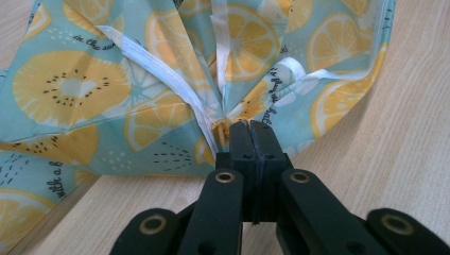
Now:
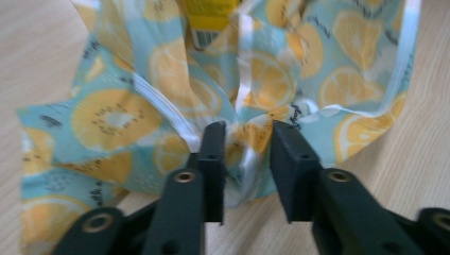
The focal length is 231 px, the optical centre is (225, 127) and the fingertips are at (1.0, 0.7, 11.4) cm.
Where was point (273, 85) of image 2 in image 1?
[255, 42]
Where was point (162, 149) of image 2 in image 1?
[135, 121]
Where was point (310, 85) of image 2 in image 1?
[297, 39]
